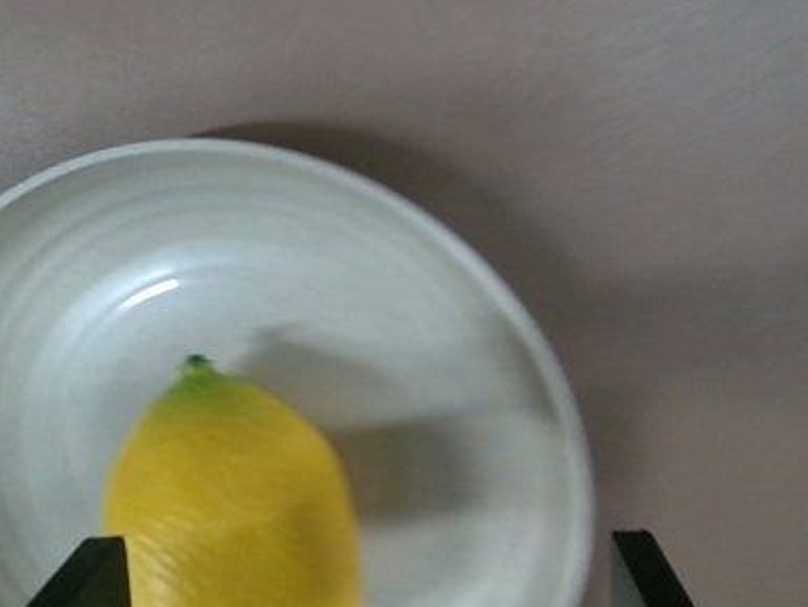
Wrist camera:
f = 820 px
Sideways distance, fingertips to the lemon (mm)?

Roughly 32 mm to the left for the lemon.

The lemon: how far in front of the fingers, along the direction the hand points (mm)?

15 mm forward.

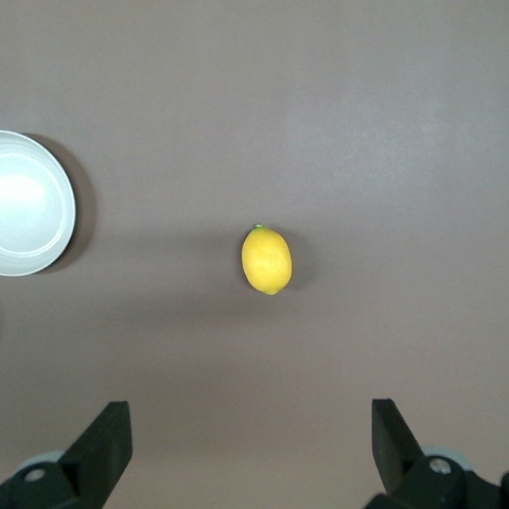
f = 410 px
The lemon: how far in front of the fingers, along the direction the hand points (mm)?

354 mm forward.

